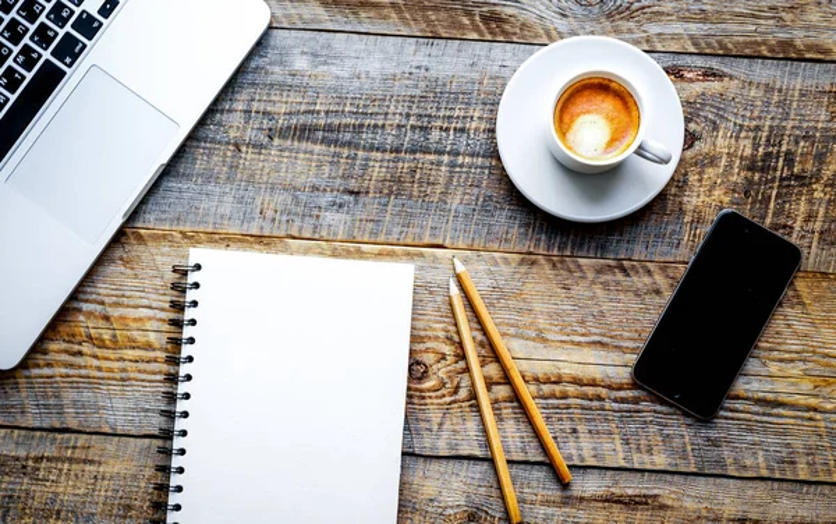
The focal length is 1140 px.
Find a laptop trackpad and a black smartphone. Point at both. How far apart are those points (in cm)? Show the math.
Laptop trackpad: at (94, 155), depth ~ 78.5 cm
Black smartphone: at (716, 314), depth ~ 79.9 cm
Gap in the image plane ~ 44.5 cm
Depth gap = 79.9 - 78.5 = 1.4 cm
Straight-line distance = sqrt(gap in the image plane**2 + depth gap**2) = sqrt(44.5**2 + 1.4**2) = 44.5 cm
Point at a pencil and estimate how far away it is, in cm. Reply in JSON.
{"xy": [512, 372], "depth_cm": 80.1}
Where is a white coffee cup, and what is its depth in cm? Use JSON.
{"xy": [610, 162], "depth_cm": 76.0}
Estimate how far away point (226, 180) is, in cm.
81.5
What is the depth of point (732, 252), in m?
0.804
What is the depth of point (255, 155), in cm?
81.6
